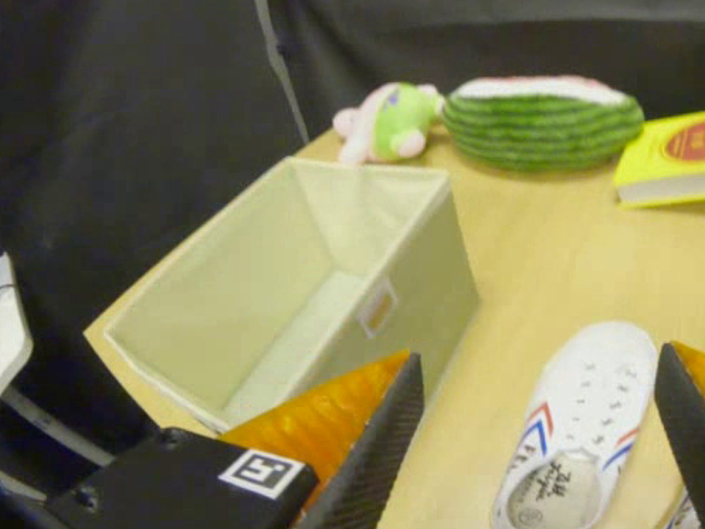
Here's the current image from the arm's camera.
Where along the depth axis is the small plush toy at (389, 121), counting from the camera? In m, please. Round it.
0.68 m

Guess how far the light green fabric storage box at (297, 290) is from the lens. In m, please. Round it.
0.53 m

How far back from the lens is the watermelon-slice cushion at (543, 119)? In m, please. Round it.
0.51 m

